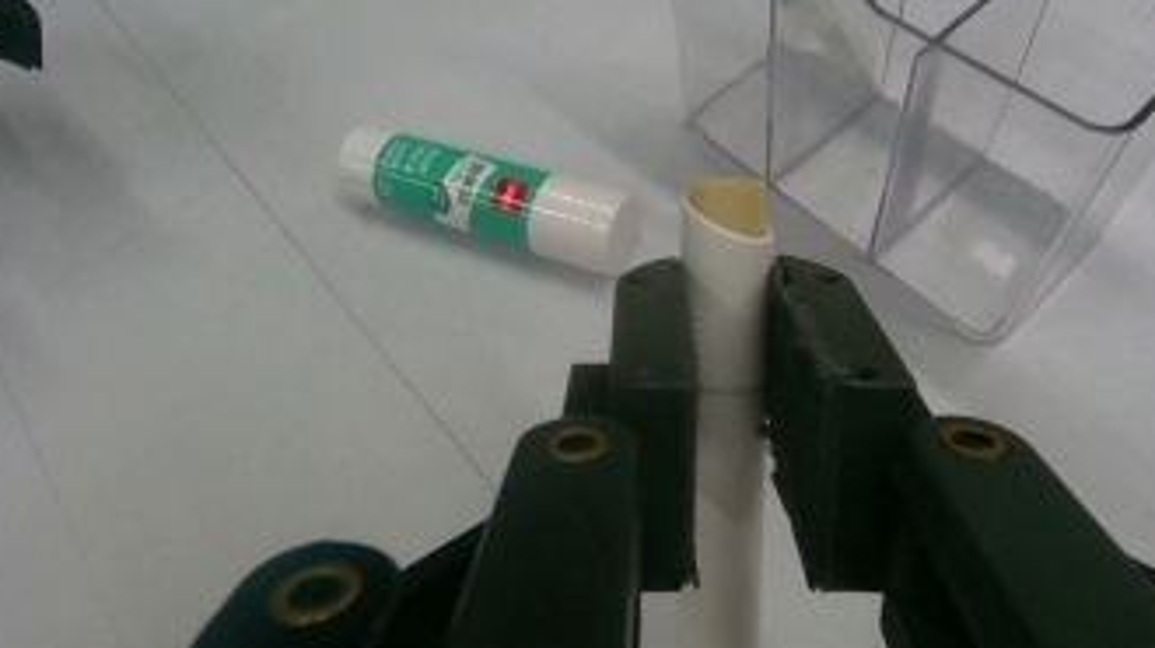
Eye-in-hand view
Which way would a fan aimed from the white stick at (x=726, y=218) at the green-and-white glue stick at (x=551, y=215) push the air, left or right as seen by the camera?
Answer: Left.
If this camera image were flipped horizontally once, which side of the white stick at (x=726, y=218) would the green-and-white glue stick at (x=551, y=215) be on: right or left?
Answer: Right.
